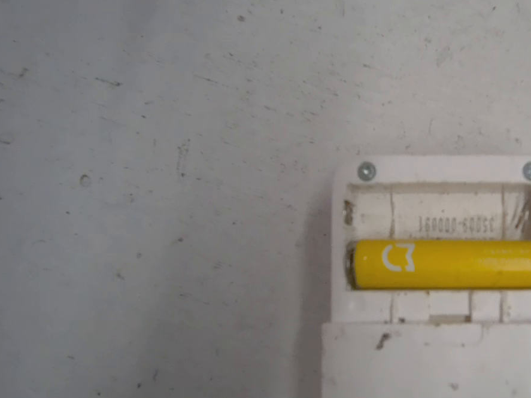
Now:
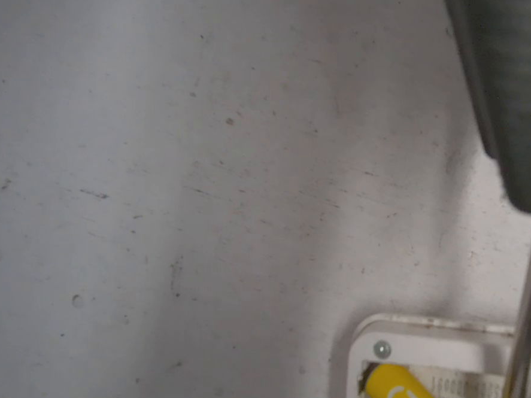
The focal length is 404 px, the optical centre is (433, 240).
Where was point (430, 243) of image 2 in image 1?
[421, 128]
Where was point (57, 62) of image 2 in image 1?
out of view
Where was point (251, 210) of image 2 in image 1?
[256, 98]
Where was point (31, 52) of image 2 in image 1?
out of view
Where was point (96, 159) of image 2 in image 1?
[112, 50]
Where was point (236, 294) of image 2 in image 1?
[239, 174]
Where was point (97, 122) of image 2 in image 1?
[115, 17]
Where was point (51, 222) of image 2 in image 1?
[65, 107]
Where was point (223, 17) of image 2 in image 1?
out of view
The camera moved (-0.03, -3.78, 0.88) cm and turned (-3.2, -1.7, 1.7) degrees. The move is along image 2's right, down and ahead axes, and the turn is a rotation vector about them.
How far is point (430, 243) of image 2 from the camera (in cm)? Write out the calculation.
In image 1: (421, 128)
Lens distortion: small, but non-square pixels can throw off triangulation
Depth: about 10.7 cm
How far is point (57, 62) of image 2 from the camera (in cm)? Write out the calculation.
In image 1: out of view, so can't triangulate
Depth: about 11.9 cm
